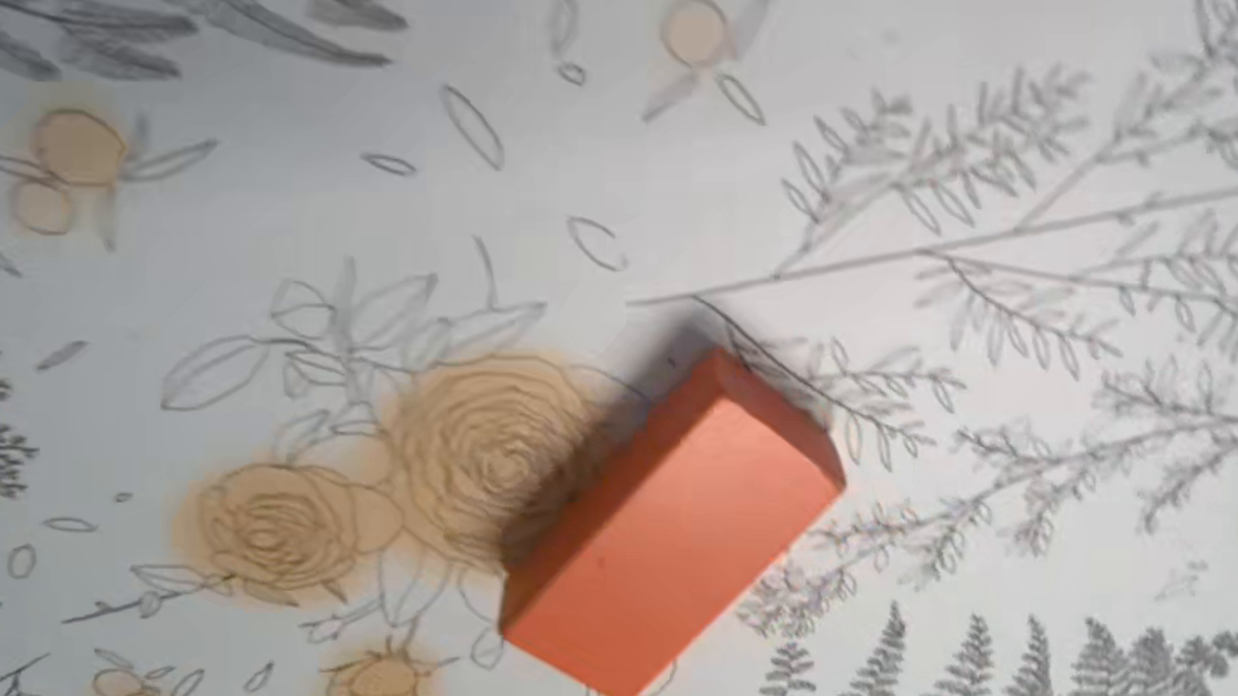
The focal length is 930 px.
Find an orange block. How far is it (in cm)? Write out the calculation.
Pixel: (714, 487)
Edges: (602, 473), (733, 602)
Span in pixels = √((733 - 602)² + (602 - 473)²) = 184 px
True span ≈ 3.2 cm
Depth = focal length × true span / span in pixels = 930 × 3.2 / 184 = 16.2 cm
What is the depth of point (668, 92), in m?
0.137
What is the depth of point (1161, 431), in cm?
17.5
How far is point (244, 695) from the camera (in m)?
0.183
